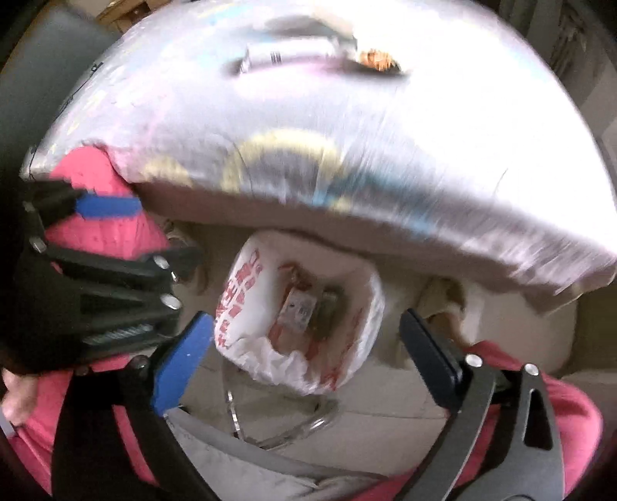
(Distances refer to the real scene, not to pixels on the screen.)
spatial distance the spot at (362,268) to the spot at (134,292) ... 32.4 centimeters
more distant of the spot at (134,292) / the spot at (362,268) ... The spot at (362,268)
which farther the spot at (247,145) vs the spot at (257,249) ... The spot at (257,249)
